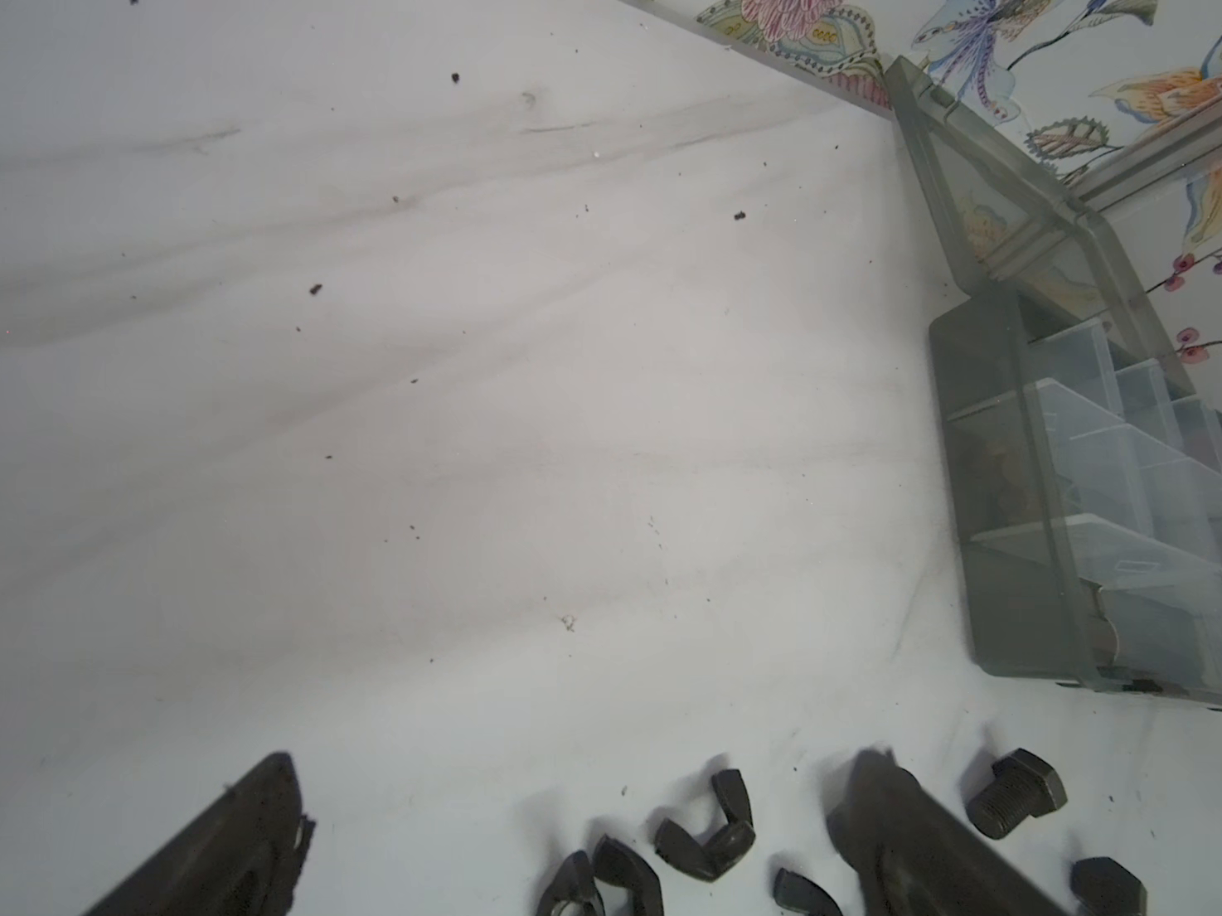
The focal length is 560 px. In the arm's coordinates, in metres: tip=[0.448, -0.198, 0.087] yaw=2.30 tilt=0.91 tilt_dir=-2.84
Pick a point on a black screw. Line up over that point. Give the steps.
Black screw: at (1014, 790)
Spot straight below the gripper: (453, 741)
Offset right in the picture ≈ 0.246 m
Offset up in the picture ≈ -0.028 m
Picture right, in the arm's axes = (cos(yaw), sin(yaw)) = (cos(2.30), sin(2.30)) = (-0.666, 0.746)
Picture up, in the arm's axes = (-sin(yaw), cos(yaw)) = (-0.746, -0.666)
Move = offset right × picture right + offset up × picture up = 0.246 × (-0.666, 0.746) + (-0.028) × (-0.746, -0.666) = (-0.143, 0.202) m
Goal = tip + move = (0.448, -0.198) + (-0.143, 0.202) = (0.305, 0.004) m
Distance to move = √((-0.143)² + 0.202²) = 0.247 m
Already lined up (within 0.02 m)? 0.247 ≥ 0.02, so no
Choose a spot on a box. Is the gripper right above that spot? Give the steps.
Box: at (1010, 518)
Spot straight below the gripper: (453, 741)
Offset right in the picture ≈ 0.259 m
Offset up in the picture ≈ 0.084 m
Picture right, in the arm's axes = (cos(yaw), sin(yaw)) = (cos(2.30), sin(2.30)) = (-0.666, 0.746)
Picture up, in the arm's axes = (-sin(yaw), cos(yaw)) = (-0.746, -0.666)
Move = offset right × picture right + offset up × picture up = 0.259 × (-0.666, 0.746) + 0.084 × (-0.746, -0.666) = (-0.235, 0.137) m
Goal = tip + move = (0.448, -0.198) + (-0.235, 0.137) = (0.213, -0.061) m
Distance to move = √((-0.235)² + 0.137²) = 0.272 m
Lined up (within 0.02 m)? 0.272 ≥ 0.02, so no
